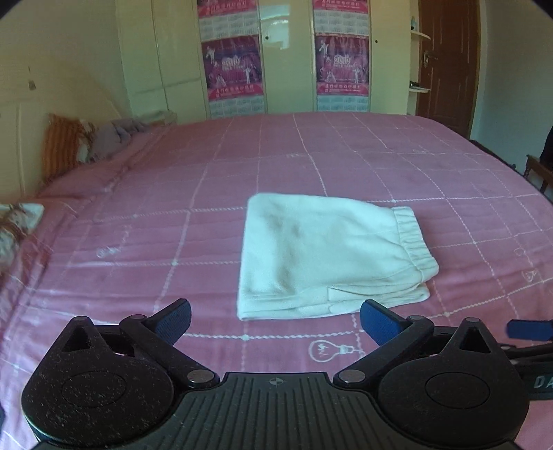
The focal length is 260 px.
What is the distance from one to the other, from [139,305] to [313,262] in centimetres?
31.1

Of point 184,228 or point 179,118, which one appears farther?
point 179,118

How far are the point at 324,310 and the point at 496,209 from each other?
612mm

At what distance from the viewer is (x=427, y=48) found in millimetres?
1679

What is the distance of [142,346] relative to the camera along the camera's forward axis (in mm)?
74

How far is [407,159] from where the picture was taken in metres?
0.762

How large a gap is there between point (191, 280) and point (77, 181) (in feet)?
2.361

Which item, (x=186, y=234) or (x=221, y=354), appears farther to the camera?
(x=186, y=234)

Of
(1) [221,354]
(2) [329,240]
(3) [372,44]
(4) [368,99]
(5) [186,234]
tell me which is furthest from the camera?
(4) [368,99]

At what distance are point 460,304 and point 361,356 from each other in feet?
0.694

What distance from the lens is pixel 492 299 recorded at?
0.348 meters

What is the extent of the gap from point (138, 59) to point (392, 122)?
69.19 inches

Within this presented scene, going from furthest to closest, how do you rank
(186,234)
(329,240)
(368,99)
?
(368,99), (186,234), (329,240)

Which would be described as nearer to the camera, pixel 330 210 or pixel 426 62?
pixel 330 210

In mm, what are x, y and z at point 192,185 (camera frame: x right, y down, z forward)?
(-238, -150, 684)

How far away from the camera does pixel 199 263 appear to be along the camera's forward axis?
0.474 meters

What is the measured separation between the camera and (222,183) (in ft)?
2.224

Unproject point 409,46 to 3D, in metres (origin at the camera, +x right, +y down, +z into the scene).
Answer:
(0.990, -1.453, 1.357)

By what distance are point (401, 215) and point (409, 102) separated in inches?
91.17

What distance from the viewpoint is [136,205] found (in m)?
0.635

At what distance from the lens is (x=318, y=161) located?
748 millimetres

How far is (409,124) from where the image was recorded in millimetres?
1103

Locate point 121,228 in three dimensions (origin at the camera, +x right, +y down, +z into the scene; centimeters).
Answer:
(-39.3, -2.7, 56.8)
